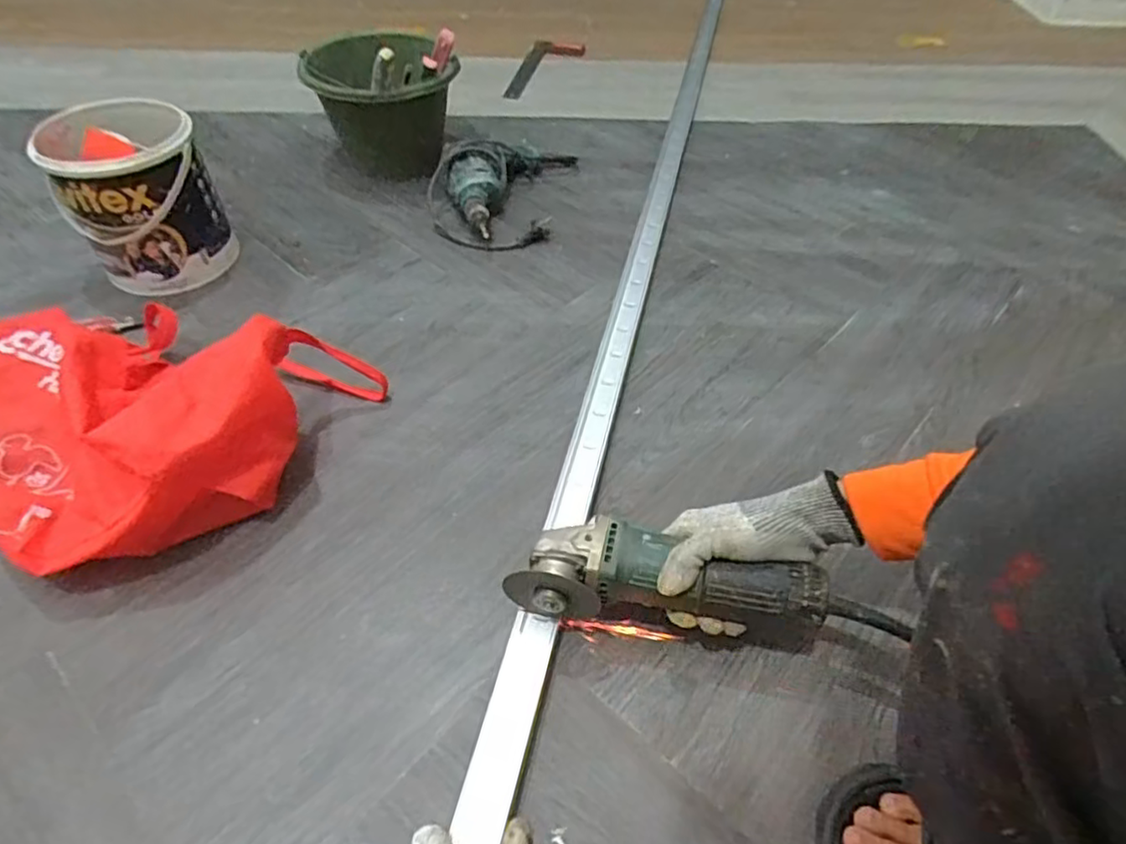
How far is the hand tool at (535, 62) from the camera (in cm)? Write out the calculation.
Edges: (502, 97), (583, 44)
Physical size across the view ≈ 20.9 cm
Apparent size = sqrt((583 - 502)^2 + (97 - 44)^2) = 97 px
Focal length ≈ 640 px
Depth = focal length * physical size / apparent size = 640 * 20.9 / 97 = 137.9 cm
